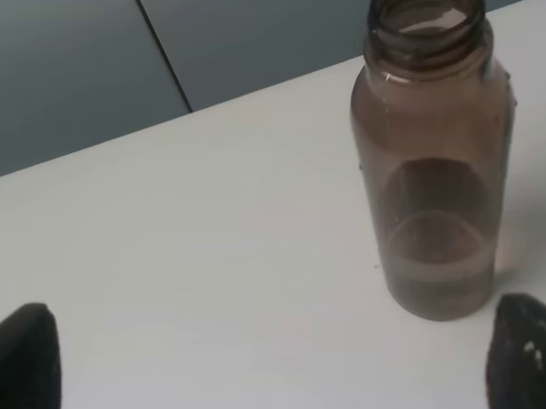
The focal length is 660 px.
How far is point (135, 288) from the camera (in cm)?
43.7
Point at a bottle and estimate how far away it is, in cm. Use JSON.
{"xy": [434, 172], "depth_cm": 27.1}
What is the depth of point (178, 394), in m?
0.386
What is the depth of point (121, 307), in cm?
43.1
